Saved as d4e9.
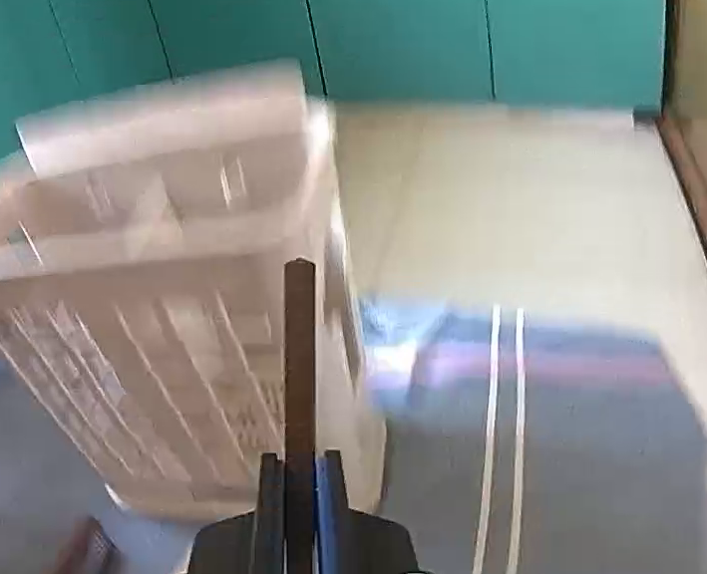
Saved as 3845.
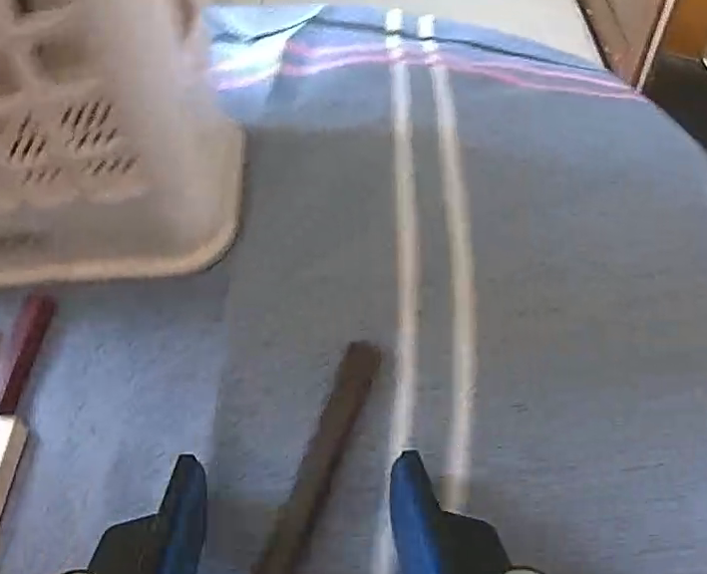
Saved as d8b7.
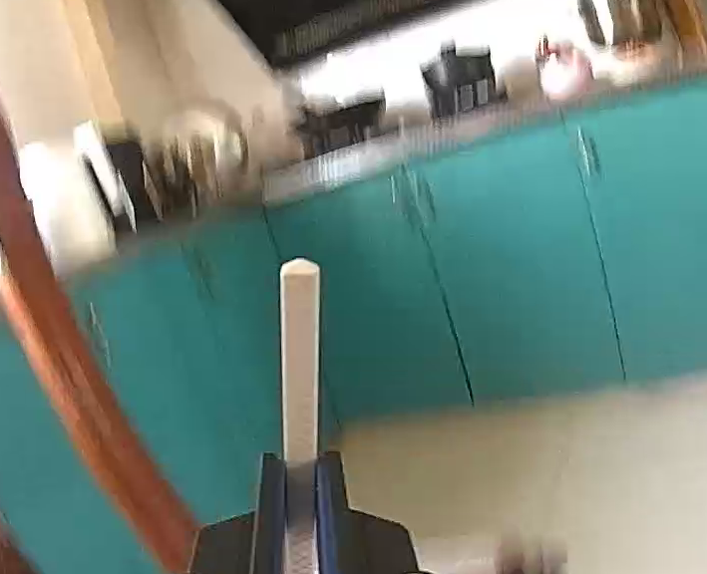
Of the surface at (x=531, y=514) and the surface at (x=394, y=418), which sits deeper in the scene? The surface at (x=394, y=418).
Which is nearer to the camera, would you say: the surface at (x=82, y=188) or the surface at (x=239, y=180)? The surface at (x=82, y=188).
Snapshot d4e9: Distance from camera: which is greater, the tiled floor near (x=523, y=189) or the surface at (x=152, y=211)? The tiled floor near (x=523, y=189).
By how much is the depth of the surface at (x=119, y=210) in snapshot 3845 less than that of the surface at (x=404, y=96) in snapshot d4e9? 1.346 m.
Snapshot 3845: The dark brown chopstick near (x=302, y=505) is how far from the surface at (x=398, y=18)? About 0.187 m.
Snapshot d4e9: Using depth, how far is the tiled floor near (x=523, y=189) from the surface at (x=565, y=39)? About 0.399 m.
